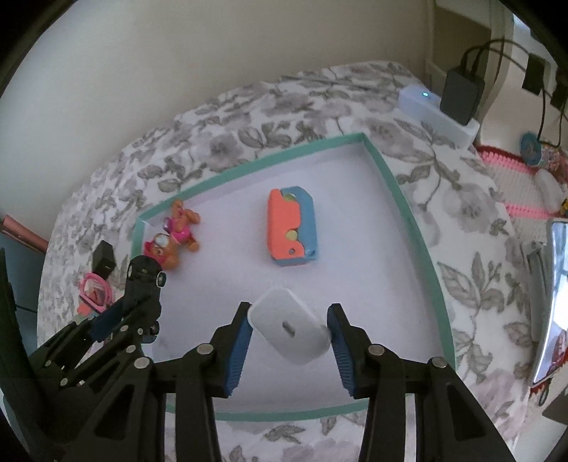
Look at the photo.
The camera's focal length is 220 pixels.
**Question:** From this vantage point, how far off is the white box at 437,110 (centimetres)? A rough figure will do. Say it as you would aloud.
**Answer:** Eighteen centimetres.

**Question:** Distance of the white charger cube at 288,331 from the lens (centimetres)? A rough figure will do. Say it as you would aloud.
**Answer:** Ten centimetres.

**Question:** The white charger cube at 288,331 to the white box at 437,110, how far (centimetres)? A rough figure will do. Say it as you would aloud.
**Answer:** Twenty-nine centimetres.

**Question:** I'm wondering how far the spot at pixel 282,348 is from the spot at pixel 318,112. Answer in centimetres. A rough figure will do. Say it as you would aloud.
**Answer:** Twenty-nine centimetres.

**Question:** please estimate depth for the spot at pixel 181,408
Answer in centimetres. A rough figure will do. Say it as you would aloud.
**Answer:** Five centimetres.

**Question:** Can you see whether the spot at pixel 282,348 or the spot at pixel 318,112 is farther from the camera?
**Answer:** The spot at pixel 318,112.

